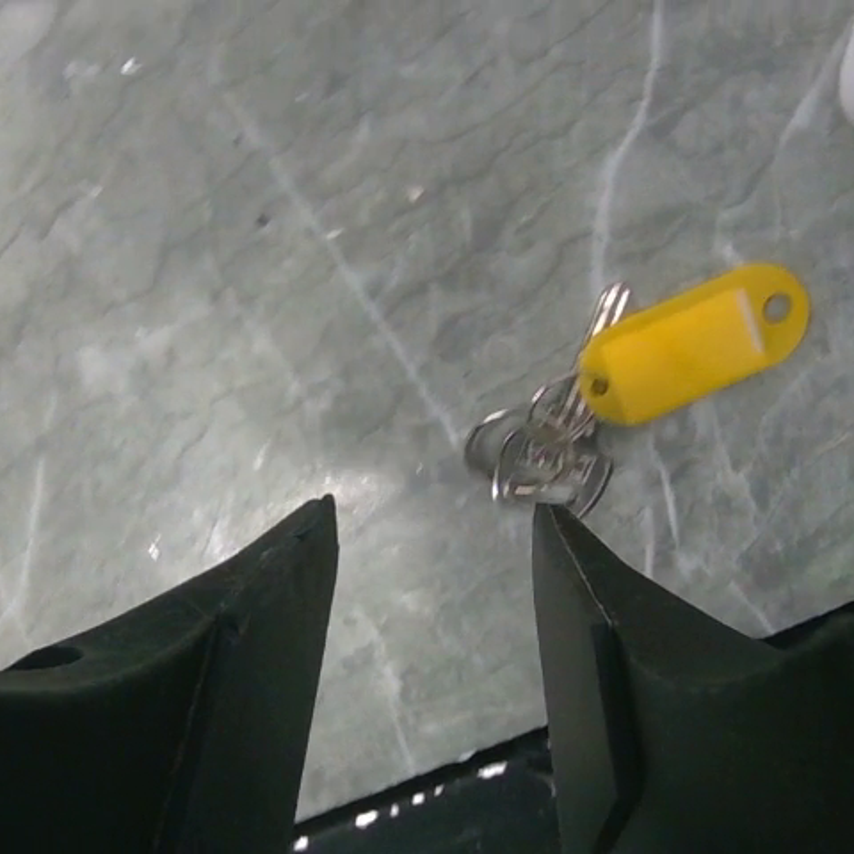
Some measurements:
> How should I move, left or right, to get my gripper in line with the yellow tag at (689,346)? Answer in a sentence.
Horizontally, the yellow tag at (689,346) is offset from the gripper to the right.
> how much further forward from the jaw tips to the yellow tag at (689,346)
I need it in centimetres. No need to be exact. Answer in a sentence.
The remaining forward travel before the fingers are even with the yellow tag at (689,346) is 3 centimetres.
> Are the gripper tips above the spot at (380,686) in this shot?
Yes.
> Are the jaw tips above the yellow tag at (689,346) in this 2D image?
No.
